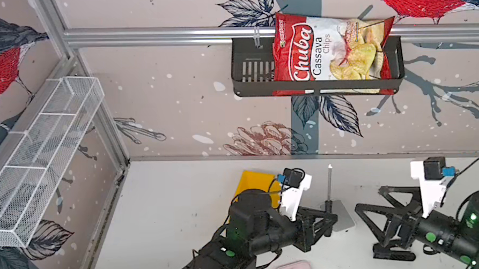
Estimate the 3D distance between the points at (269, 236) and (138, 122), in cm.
70.5
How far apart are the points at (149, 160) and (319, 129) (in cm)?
55.1
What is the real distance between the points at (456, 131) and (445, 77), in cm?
21.0
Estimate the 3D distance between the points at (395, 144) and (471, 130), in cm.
23.3
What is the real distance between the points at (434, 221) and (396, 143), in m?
0.683
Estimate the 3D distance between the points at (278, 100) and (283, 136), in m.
0.135
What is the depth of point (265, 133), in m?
1.215
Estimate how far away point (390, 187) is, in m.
0.714
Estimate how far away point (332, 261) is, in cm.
99.0
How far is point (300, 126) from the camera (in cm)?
120.1
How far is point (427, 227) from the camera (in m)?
0.616
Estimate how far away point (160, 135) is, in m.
1.217
